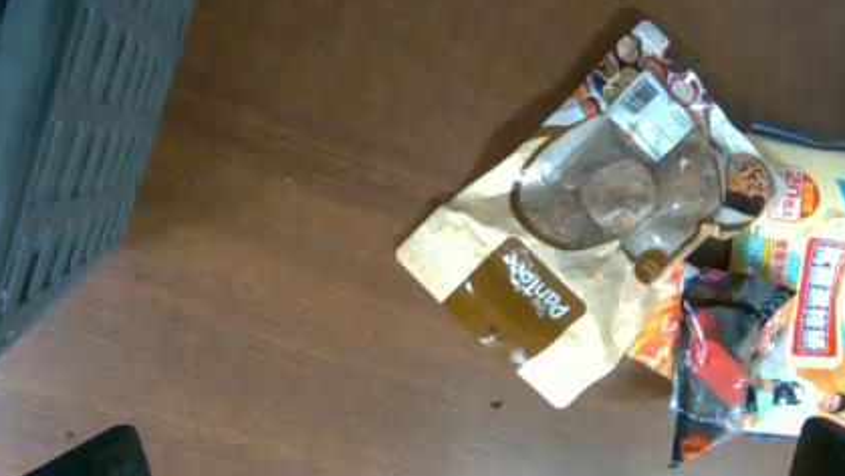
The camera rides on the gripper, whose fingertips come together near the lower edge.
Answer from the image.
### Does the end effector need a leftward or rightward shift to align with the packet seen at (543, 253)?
It's right for the packet seen at (543, 253).

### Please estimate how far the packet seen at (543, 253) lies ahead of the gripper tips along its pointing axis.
0.297 meters from the fingertips.

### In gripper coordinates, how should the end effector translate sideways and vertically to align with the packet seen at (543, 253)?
You'd move 0.042 meters right and 0.126 meters down.

